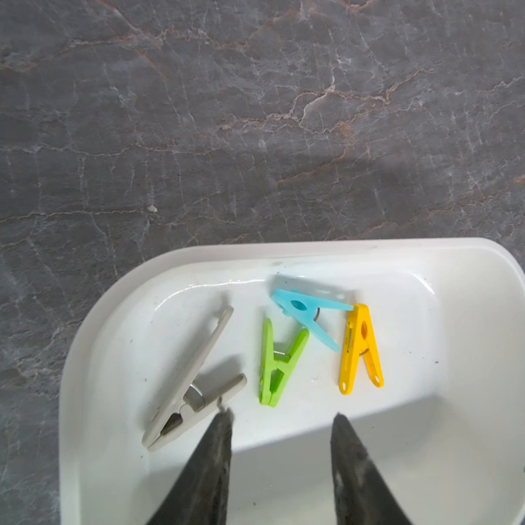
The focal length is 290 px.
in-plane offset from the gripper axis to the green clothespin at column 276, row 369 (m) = 0.001 to the left and 0.050 down
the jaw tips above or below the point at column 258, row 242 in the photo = below
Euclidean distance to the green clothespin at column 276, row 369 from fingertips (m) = 0.087
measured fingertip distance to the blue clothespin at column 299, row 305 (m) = 0.092
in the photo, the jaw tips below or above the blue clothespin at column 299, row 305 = below
